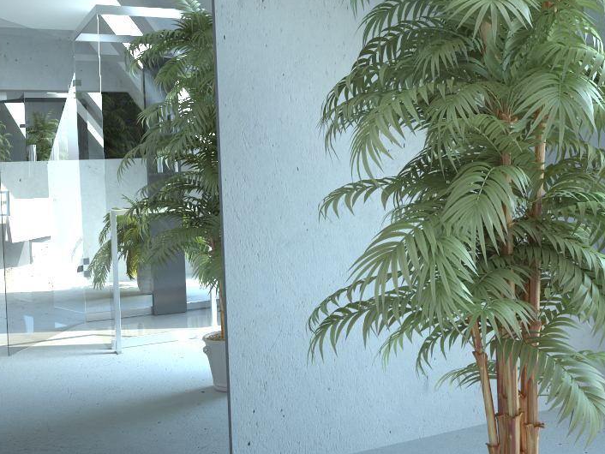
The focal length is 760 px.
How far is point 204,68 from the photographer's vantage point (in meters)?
2.59

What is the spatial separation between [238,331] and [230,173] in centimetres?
55

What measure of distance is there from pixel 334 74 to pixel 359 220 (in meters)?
0.55

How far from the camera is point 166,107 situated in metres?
2.55

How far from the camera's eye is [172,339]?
261 centimetres

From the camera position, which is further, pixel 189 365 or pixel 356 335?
pixel 356 335

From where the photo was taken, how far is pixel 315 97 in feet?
9.04

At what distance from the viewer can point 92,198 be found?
2.47 metres

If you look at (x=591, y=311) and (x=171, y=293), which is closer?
(x=591, y=311)

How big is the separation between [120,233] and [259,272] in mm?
504

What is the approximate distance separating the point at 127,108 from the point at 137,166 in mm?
194

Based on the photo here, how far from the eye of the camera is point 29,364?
2421 millimetres

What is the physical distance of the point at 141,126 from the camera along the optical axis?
252 centimetres

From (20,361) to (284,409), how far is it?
36.4 inches

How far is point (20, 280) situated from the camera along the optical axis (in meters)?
2.39

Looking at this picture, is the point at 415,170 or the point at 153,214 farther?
the point at 153,214

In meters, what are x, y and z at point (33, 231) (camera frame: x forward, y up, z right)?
(2.40, -0.01, -0.84)

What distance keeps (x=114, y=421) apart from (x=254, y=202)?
86cm

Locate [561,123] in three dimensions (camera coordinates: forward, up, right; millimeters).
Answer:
(1385, 191, 479)

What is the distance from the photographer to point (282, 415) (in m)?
2.77

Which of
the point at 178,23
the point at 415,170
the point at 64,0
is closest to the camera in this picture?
the point at 415,170

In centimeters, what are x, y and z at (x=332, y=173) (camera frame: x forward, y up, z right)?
(280, 20, 11)

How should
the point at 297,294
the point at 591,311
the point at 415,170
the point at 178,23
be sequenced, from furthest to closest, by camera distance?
1. the point at 297,294
2. the point at 178,23
3. the point at 415,170
4. the point at 591,311
